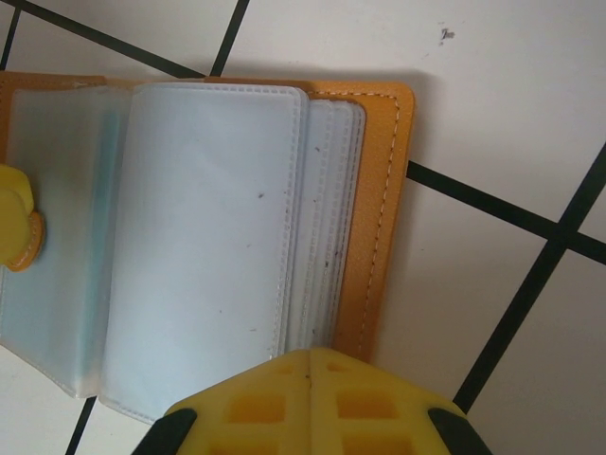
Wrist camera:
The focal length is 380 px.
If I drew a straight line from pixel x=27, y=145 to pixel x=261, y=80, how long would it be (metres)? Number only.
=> 0.091
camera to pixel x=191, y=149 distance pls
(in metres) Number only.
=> 0.096
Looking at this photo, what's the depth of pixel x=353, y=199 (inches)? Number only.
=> 3.4
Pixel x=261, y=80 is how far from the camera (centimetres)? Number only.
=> 10.4
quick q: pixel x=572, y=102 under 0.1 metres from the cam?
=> yes
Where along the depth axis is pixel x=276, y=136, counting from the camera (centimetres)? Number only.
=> 8.7
